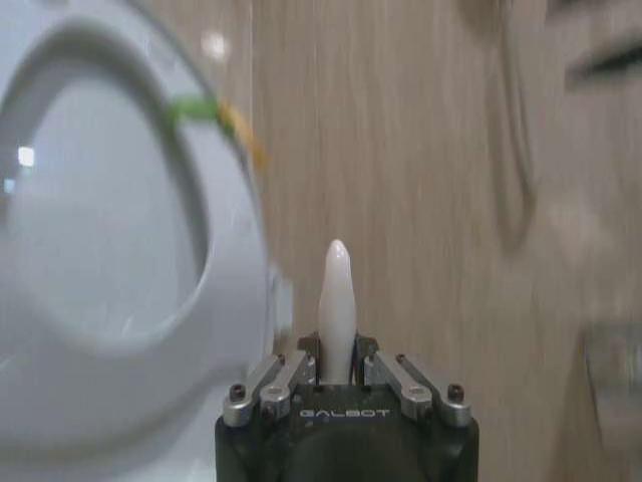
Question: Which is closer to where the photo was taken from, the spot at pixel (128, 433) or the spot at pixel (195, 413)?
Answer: The spot at pixel (128, 433)

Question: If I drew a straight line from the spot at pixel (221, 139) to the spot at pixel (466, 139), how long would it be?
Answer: 44.0 cm

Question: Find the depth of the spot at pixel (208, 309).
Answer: 39.4 cm

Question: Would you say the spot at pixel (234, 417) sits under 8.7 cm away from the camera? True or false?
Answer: False

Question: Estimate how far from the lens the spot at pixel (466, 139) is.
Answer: 60.4 cm

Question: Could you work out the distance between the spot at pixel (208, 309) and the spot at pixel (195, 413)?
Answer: 9.3 cm

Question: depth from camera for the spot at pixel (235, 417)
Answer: 12.2 cm

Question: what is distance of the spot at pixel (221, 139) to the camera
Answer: 49.0 cm

